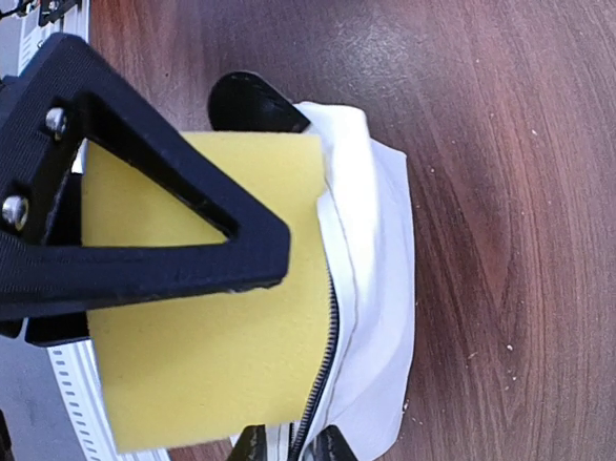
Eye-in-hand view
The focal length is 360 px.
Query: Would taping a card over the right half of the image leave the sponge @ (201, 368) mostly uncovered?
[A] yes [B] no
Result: [A]
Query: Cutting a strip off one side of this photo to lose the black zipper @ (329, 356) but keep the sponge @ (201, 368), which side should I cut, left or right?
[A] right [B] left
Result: [A]
